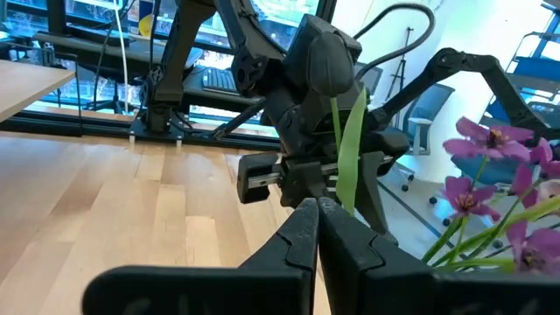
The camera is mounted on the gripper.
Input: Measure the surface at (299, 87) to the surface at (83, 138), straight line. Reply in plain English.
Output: Looks like 0.563 meters.
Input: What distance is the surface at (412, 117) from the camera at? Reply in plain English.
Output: Close to 2.711 meters.
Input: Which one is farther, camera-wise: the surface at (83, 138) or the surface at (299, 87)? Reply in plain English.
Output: The surface at (83, 138) is further away.
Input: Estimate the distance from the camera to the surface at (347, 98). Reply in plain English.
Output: Its depth is about 0.263 meters.
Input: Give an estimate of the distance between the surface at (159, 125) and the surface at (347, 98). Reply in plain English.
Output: Close to 0.578 meters.
